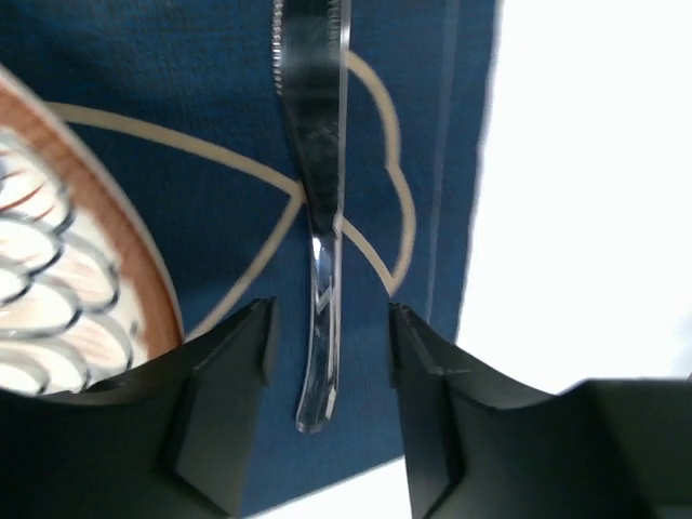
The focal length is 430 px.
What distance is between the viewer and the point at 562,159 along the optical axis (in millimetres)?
199

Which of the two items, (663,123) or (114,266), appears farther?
(663,123)

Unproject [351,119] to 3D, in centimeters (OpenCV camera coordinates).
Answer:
(0.2, -4.9, 14.4)

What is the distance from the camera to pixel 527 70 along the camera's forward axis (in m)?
0.166

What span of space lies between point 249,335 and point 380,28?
0.103 meters

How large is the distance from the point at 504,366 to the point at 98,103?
0.831 ft

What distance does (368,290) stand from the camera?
0.184 m

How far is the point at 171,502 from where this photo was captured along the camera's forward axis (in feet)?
0.247

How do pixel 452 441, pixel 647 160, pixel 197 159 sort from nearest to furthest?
1. pixel 452 441
2. pixel 197 159
3. pixel 647 160

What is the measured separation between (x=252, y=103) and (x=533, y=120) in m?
0.121

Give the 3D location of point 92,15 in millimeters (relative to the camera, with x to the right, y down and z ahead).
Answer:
(-63, -61, 104)

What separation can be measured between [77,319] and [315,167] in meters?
0.088

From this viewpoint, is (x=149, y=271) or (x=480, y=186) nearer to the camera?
(x=149, y=271)

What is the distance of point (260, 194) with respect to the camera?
14.5 cm

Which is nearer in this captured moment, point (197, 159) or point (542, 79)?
point (197, 159)

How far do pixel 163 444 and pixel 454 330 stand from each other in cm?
17.6

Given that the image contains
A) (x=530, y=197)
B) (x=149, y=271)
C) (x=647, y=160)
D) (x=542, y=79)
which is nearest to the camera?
(x=149, y=271)

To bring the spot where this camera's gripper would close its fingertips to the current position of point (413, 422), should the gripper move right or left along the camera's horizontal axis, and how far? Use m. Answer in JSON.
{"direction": "right", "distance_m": 0.022}

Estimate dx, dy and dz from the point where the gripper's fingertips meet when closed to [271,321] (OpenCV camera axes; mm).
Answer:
(-22, 5, 11)

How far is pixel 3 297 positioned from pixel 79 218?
0.142 ft

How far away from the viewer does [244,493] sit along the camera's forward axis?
22.1 centimetres

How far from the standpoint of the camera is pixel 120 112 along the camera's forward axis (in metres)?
0.117

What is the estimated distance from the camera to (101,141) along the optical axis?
0.388 ft

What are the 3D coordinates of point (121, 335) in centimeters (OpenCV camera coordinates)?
(-6.5, 2.1, 12.3)

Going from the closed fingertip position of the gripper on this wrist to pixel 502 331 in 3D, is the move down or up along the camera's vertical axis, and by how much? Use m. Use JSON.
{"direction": "down", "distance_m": 0.023}

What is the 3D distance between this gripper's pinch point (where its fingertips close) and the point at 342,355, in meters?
0.055

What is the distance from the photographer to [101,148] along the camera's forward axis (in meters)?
0.119
